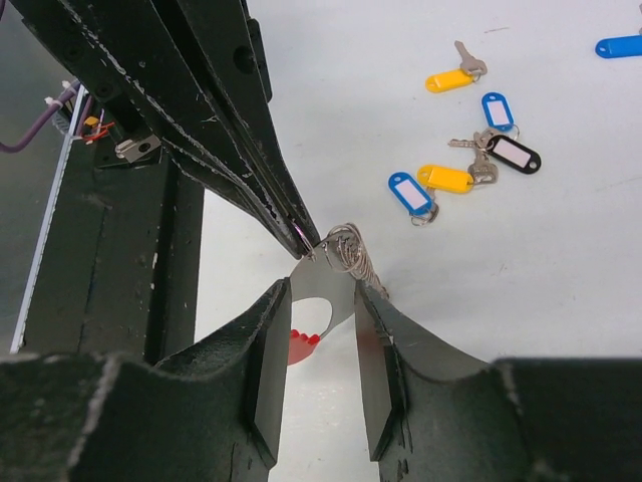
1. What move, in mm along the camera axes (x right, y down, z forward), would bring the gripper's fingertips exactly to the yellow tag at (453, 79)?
[128, -179, 237]
